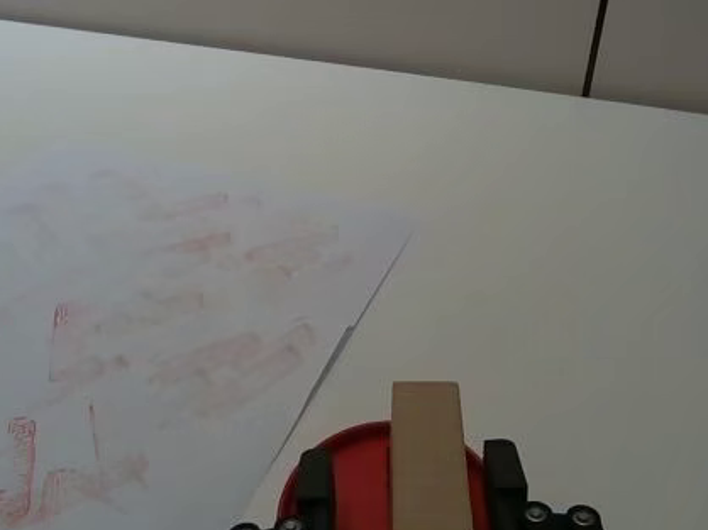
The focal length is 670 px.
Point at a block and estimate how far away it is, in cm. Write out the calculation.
Pixel: (429, 468)
Edges: (390, 489), (468, 489)
Size in pixels = 468 - 390 = 78 px
True size: about 1.8 cm
Depth = focal length * true size / size in pixels = 670 * 1.8 / 78 = 15.5 cm
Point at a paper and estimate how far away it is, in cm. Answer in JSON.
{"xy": [85, 373], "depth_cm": 24.4}
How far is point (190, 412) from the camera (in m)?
0.23
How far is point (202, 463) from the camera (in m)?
0.21
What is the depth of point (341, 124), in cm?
38.2
